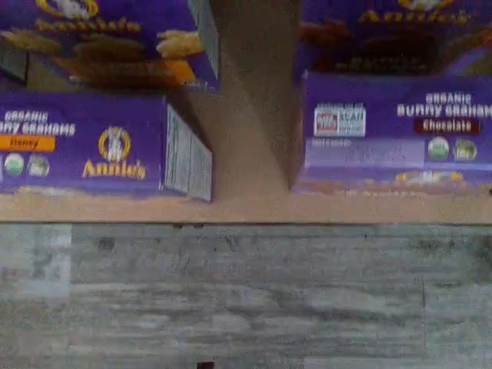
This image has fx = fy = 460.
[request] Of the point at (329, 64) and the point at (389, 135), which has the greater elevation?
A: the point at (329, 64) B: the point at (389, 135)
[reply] B
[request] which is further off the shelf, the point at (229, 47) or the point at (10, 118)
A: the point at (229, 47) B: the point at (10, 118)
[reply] B
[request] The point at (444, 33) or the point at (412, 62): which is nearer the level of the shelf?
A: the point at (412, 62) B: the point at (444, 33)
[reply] A
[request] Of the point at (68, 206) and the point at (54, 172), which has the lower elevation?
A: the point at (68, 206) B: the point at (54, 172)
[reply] A
